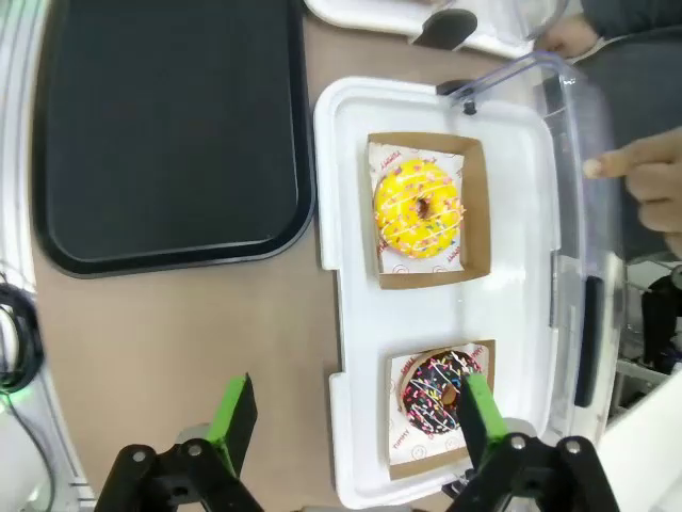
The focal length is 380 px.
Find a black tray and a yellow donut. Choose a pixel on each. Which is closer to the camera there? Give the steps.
Black tray: pixel (174, 139), depth ~ 31.1 cm
Yellow donut: pixel (418, 207), depth ~ 36.4 cm
Compare the depths: 31.1 < 36.4
Closer to the camera: black tray
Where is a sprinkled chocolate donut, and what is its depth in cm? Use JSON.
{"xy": [429, 389], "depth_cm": 35.7}
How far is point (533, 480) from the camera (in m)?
0.091
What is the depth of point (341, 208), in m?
0.350
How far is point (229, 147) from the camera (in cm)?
32.7
